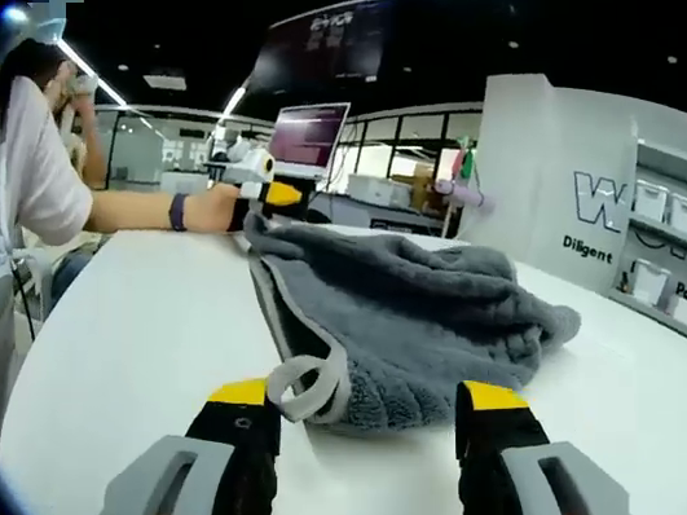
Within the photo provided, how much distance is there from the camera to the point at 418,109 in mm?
3980

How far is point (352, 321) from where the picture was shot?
0.21 meters

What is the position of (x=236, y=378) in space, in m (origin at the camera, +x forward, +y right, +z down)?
(0.139, -0.064, 0.070)

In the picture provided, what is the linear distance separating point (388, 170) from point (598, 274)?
380.4 cm

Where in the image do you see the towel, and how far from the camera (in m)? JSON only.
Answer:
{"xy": [412, 304], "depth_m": 0.232}

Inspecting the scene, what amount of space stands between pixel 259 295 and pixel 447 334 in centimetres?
17.4

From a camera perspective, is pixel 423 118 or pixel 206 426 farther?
pixel 423 118

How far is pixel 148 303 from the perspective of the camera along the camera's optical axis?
0.603 feet

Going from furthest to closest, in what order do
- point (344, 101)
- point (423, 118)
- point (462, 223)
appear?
point (423, 118) > point (462, 223) > point (344, 101)

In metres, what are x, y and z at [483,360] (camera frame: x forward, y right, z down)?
(0.172, 0.102, 0.077)

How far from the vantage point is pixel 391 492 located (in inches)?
3.29

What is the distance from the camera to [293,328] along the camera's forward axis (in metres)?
0.20

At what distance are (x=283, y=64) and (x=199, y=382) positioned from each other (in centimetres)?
102.4

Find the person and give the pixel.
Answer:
[23,181]

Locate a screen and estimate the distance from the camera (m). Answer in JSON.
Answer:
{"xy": [308, 136], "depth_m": 0.830}

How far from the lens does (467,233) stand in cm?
263.1

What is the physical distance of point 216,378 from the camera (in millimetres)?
134

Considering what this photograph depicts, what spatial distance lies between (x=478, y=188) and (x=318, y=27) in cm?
215.2

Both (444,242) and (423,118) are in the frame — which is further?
(423,118)

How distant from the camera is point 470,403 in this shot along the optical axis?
0.257 feet
